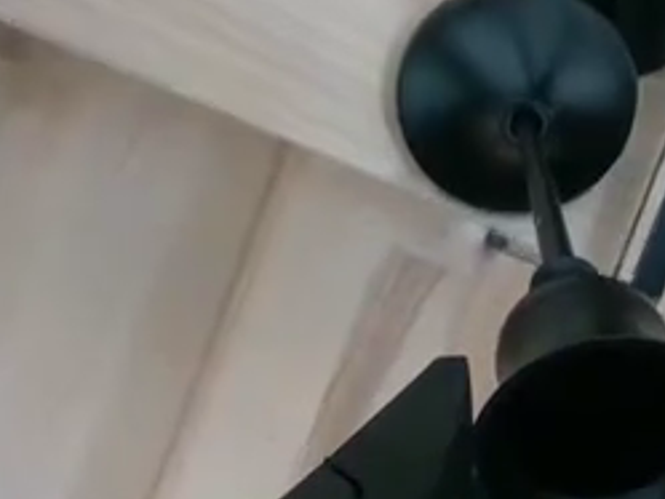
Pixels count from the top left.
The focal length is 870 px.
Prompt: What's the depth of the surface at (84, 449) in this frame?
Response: 15.7 in

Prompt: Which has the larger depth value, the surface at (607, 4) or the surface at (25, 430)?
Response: The surface at (25, 430)

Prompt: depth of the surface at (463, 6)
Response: 8.9 in

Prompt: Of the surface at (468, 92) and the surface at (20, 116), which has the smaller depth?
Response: The surface at (468, 92)

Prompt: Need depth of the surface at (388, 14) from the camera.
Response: 9.8 in

